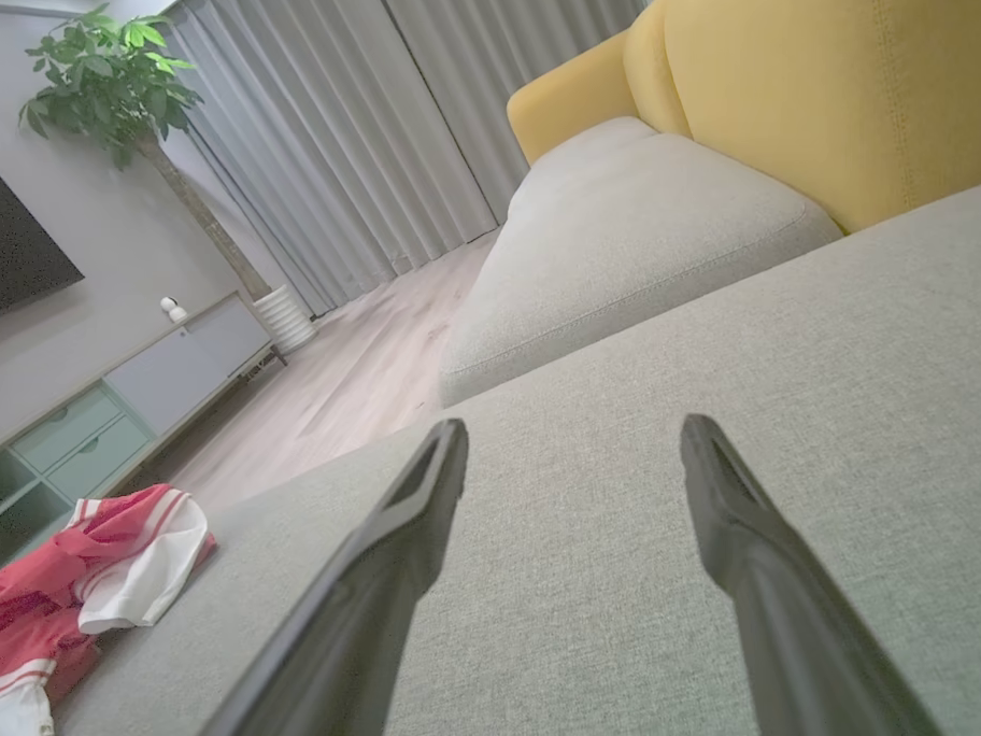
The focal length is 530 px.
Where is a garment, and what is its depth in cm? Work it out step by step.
Position in the image: (50, 618)
Endpoints: (2, 569), (91, 668)
Apparent span = √((91 - 2)² + (668 - 569)²) = 133 px
True span ≈ 10.2 cm
Depth = focal length · true span / apparent span = 530 · 10.2 / 133 = 40.6 cm
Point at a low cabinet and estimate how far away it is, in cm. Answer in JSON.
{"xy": [93, 412], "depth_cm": 200.9}
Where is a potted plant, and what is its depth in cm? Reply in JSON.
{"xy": [125, 79], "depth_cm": 267.7}
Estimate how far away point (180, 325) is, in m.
2.53
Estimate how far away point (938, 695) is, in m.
0.16
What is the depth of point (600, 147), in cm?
183.5
